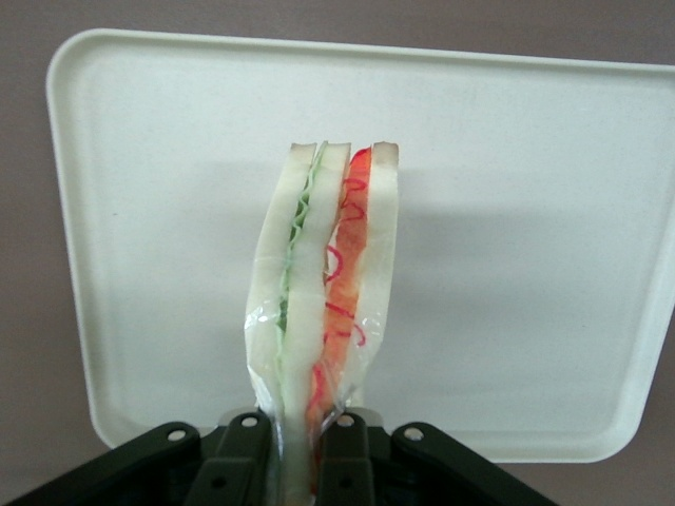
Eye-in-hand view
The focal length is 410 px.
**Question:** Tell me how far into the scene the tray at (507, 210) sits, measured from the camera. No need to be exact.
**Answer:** The camera is 253mm from the tray at (507, 210).

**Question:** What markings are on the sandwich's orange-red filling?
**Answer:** Thin pinkish-red squiggles

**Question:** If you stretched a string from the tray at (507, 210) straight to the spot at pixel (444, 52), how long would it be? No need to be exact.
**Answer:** About 100mm apart.

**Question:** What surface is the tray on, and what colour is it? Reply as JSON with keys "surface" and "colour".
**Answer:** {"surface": "flat tabletop", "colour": "greyish brown"}

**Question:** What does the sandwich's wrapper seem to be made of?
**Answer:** It seems to be made of clear plastic film.

